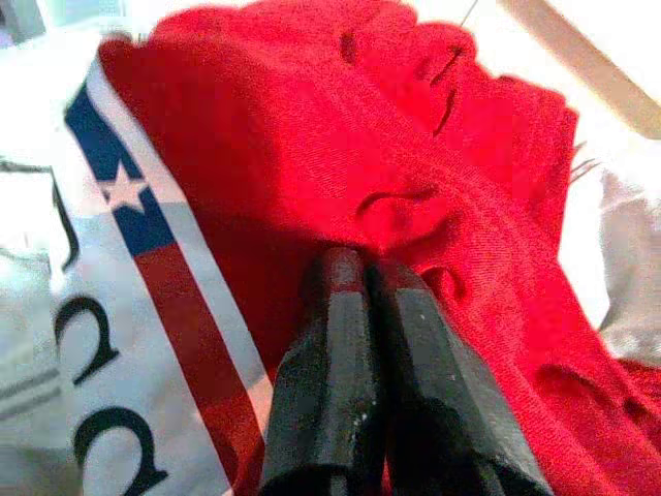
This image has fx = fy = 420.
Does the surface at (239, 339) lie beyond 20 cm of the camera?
no
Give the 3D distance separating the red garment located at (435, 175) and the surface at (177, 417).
Best guess: 8.8 cm.
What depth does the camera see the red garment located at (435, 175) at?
Looks like 11.6 cm.
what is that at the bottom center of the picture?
it's a pair of dark gripper fingers.
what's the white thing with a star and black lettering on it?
a printed strip of fabric or plastic
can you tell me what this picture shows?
a dark gripper is reaching into bunched-up red fabric, with a white printed strip bearing a star and a blue and red band beside it.
